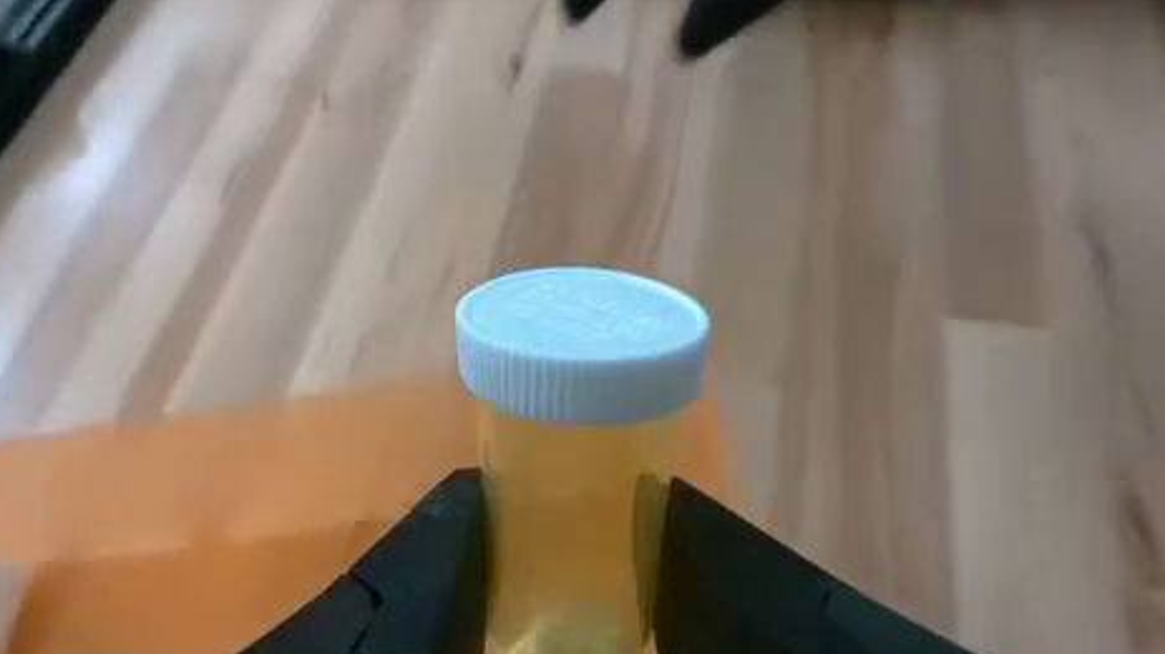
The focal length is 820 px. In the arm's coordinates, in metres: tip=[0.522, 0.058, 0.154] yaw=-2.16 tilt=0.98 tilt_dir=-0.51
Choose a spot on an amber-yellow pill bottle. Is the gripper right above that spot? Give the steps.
Amber-yellow pill bottle: at (562, 544)
Going straight down, the gripper lands at: (577, 518)
Offset right in the image ≈ -0.001 m
Offset up in the image ≈ -0.009 m
Image right, in the arm's axes = (cos(yaw), sin(yaw)) = (cos(-2.16), sin(-2.16)) = (-0.556, -0.831)
Image up, in the arm's axes = (-sin(yaw), cos(yaw)) = (0.831, -0.556)
Move = offset right × image right + offset up × image up = -0.001 × (-0.556, -0.831) + (-0.009) × (0.831, -0.556) = (-0.007, 0.006) m
Target = tip + move = (0.522, 0.058) + (-0.007, 0.006) = (0.515, 0.064) m
Length of the move = √((-0.007)² + 0.006²) = 0.009 m
Lined up (within 0.02 m)? 0.009 < 0.02, so yes
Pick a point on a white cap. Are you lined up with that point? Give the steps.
White cap: at (582, 338)
Going straight down, the gripper lands at: (577, 518)
Offset right in the image ≈ 0.002 m
Offset up in the image ≈ 0.005 m
Image right, in the arm's axes = (cos(yaw), sin(yaw)) = (cos(-2.16), sin(-2.16)) = (-0.556, -0.831)
Image up, in the arm's axes = (-sin(yaw), cos(yaw)) = (0.831, -0.556)
Move = offset right × image right + offset up × image up = 0.002 × (-0.556, -0.831) + 0.005 × (0.831, -0.556) = (0.003, -0.004) m
Target = tip + move = (0.522, 0.058) + (0.003, -0.004) = (0.525, 0.054) m
Length of the move = √(0.003² + (-0.004)²) = 0.005 m
Lined up (within 0.02 m)? 0.005 < 0.02, so yes
